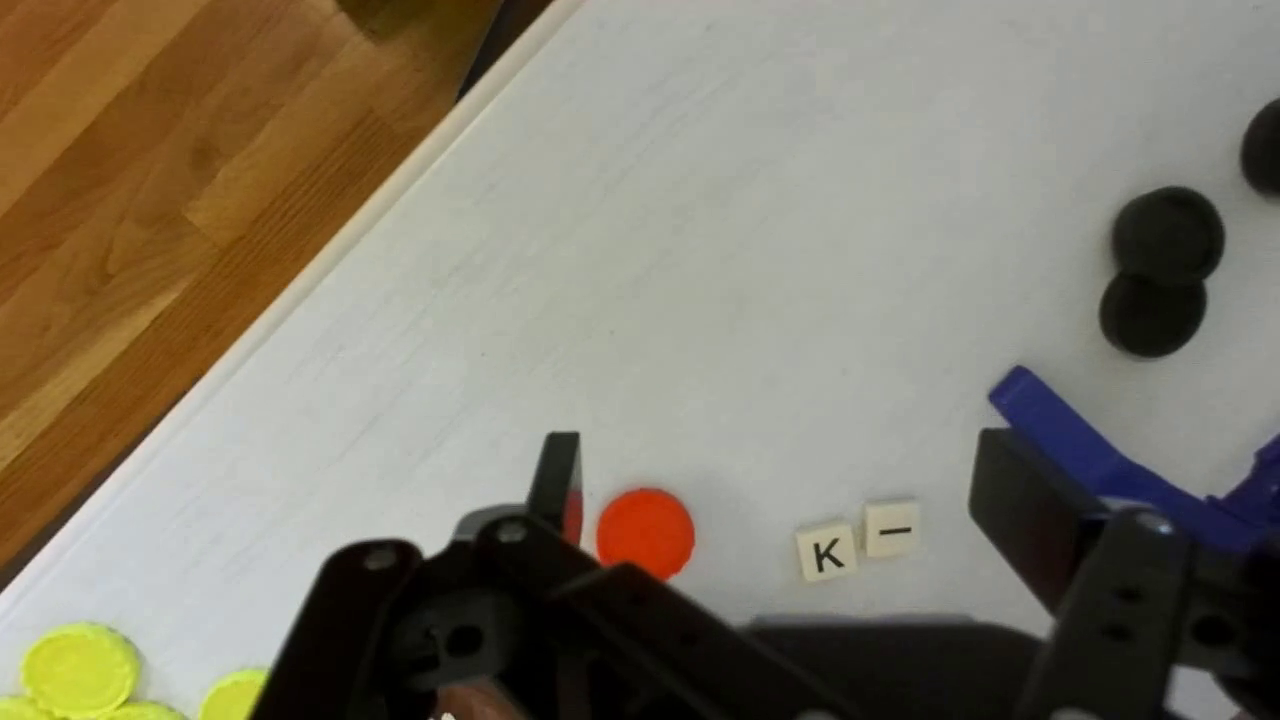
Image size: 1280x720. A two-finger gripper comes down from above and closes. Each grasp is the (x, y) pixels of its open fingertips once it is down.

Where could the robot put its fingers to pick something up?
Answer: [[1141, 391], [1175, 142]]

